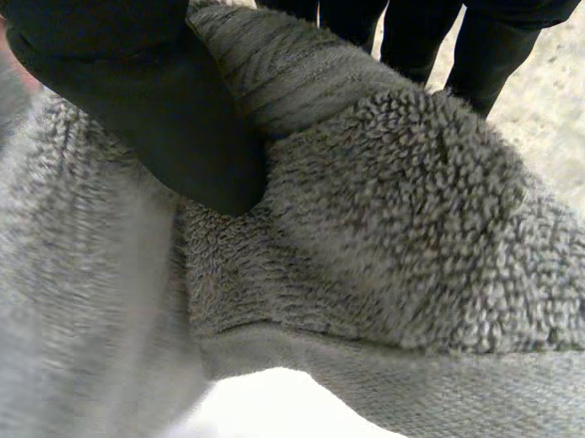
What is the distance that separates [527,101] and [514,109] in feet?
0.058

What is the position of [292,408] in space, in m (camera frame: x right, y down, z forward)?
(0.000, 0.150, 0.308)

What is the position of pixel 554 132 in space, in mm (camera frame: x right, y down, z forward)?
(351, -116, 522)

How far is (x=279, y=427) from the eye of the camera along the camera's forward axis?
0.954 feet

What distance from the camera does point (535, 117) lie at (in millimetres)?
527

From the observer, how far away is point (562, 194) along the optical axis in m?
0.534

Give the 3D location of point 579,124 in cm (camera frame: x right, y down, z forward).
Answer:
(37.6, -12.4, 50.9)

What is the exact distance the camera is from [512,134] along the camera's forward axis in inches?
21.36

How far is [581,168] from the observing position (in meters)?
0.519

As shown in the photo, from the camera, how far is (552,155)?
0.528 metres

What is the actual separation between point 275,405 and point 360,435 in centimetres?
7.5

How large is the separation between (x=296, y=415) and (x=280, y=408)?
0.014m

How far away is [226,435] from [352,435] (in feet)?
0.343

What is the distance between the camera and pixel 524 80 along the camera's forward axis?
0.522 meters

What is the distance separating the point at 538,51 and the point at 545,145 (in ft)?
0.402

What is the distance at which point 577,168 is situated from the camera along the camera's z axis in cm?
52.0

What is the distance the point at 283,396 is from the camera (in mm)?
312
